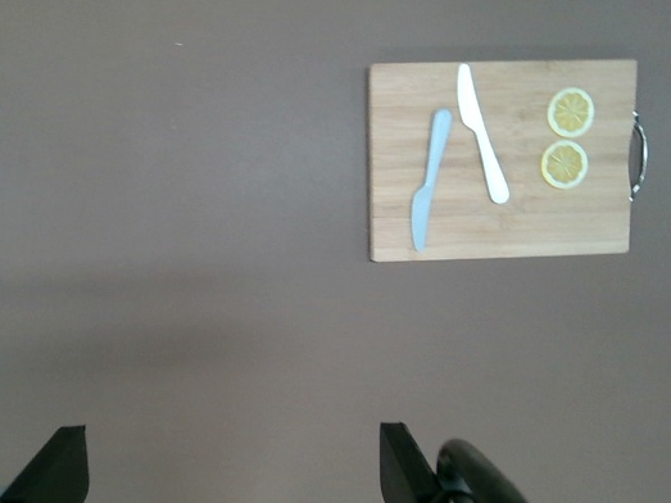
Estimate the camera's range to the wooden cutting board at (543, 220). That's 62.1 centimetres.
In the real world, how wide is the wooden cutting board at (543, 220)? roughly 33.1 centimetres
